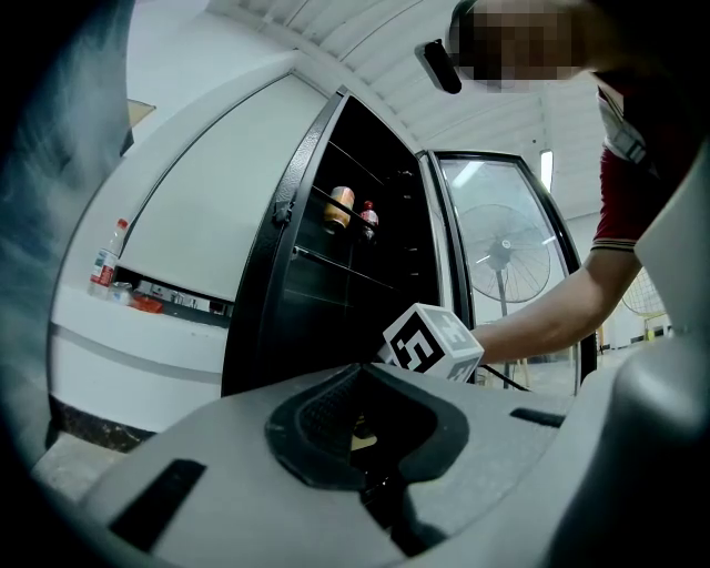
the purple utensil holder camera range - Not visible.
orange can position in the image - (341, 208)
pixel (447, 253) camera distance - 37.5 centimetres.
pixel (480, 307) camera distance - 36.0 centimetres.
